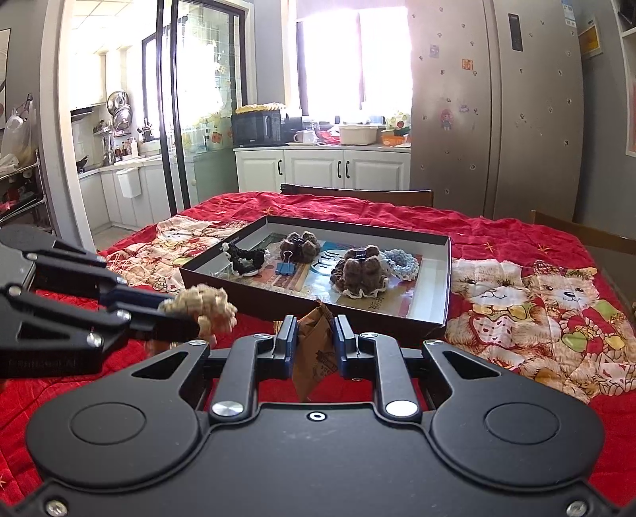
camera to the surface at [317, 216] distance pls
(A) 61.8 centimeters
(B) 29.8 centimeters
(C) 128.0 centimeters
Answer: (A) 61.8 centimeters
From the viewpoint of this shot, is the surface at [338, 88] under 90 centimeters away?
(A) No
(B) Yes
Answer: (A) No
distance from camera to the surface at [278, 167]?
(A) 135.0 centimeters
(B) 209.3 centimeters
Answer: (B) 209.3 centimeters
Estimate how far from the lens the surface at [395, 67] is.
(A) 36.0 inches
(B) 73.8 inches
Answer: (B) 73.8 inches
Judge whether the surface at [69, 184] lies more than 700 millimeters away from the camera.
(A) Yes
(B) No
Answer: (A) Yes
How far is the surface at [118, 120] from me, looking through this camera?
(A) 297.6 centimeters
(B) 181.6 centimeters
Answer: (A) 297.6 centimeters
